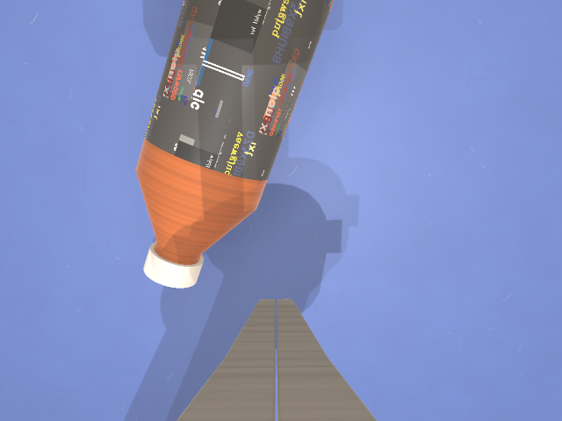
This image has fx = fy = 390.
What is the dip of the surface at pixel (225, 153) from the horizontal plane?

17°

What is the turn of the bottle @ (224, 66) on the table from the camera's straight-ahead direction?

23°

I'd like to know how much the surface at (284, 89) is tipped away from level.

50°

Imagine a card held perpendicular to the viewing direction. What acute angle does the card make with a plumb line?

76°

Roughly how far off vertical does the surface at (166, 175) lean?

69°

